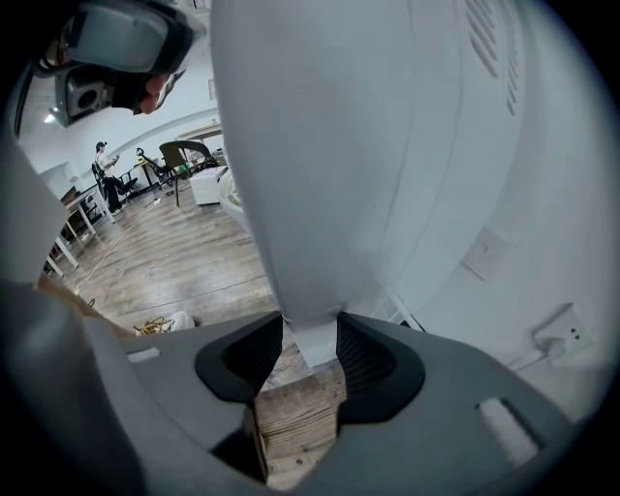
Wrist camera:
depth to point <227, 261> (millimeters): 633
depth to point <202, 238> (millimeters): 774
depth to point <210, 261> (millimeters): 631
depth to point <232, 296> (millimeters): 490
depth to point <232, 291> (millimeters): 509
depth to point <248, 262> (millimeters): 626
